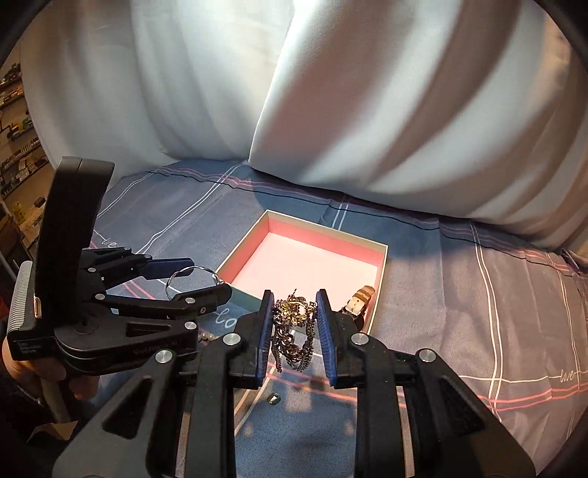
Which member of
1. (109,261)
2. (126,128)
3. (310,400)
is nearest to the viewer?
(109,261)

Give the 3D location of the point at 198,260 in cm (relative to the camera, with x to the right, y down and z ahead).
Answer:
(-15.5, 3.7, 34.6)

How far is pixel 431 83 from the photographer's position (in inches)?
7.03

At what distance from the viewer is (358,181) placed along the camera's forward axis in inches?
13.89

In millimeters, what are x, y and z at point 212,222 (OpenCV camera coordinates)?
(-158, -30, 421)

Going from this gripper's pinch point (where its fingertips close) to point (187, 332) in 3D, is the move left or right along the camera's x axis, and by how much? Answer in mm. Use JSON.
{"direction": "left", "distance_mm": 59}

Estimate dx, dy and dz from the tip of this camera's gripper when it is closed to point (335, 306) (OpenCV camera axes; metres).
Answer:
(0.056, 0.057, 0.163)

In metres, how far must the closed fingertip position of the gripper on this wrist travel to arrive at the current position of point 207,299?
0.068

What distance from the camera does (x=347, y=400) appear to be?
194 mm

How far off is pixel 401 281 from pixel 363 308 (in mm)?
117

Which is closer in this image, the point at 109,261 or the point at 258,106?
the point at 109,261

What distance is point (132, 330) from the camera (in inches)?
3.51

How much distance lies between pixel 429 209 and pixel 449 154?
0.472 feet

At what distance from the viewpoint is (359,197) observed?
0.424 metres

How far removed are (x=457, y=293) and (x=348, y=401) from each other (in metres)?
0.235

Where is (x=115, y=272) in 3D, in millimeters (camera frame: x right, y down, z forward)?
(-141, 28, 137)

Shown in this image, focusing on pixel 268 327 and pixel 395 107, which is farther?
pixel 395 107

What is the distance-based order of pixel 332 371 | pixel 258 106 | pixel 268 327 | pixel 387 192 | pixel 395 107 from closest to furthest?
pixel 332 371 → pixel 268 327 → pixel 395 107 → pixel 387 192 → pixel 258 106

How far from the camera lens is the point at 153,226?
0.416 meters

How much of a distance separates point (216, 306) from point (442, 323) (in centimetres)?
28.0

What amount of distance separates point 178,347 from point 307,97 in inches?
10.89

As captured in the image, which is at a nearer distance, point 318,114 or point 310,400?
point 310,400

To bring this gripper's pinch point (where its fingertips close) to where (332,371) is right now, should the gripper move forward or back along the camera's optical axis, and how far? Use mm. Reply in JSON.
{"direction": "back", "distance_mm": 65}

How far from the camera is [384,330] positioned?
258 millimetres

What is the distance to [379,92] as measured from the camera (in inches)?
8.60

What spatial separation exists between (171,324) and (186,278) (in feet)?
0.757

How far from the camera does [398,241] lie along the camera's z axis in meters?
0.373
